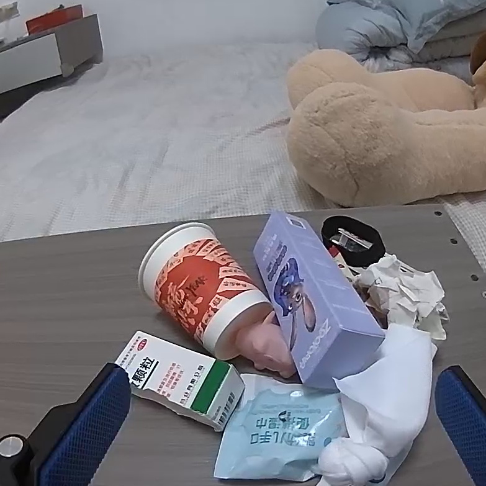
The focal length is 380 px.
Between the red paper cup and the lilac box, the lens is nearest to the lilac box.
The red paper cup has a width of 5.7 centimetres.
